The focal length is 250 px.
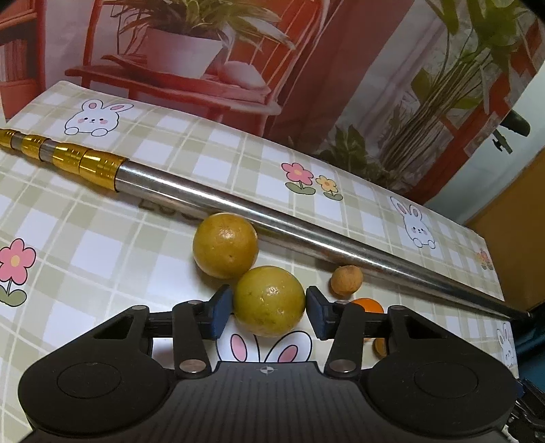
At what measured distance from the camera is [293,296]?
0.461ft

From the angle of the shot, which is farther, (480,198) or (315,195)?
(480,198)

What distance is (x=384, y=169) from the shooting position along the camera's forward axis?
0.539 metres

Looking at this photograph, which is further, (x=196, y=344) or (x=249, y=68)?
(x=249, y=68)

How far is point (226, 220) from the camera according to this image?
0.525ft

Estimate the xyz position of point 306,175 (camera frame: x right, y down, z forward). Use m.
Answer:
(0.046, -0.063, 0.288)

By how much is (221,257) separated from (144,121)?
0.203m

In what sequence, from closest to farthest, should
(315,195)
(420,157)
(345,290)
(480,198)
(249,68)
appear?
(345,290)
(315,195)
(249,68)
(420,157)
(480,198)

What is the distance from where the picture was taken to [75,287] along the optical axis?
0.133 m

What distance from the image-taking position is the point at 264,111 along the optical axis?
0.444 metres

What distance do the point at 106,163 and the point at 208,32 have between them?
0.301m

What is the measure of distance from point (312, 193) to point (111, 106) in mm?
271

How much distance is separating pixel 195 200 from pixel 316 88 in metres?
0.348

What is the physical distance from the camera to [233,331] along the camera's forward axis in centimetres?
16.0

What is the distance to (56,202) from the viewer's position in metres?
0.155

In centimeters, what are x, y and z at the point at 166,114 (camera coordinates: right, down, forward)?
(-12.3, -14.1, 27.1)

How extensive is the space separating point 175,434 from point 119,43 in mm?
511

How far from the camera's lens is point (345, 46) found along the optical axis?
1.076ft

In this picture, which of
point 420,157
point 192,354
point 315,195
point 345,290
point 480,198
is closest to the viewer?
point 192,354

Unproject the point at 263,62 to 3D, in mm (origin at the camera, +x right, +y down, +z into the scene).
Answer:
(-6, -281, 362)

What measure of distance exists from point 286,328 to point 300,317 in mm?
12

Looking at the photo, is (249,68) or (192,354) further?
(249,68)

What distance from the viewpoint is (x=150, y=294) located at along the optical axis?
0.154 meters
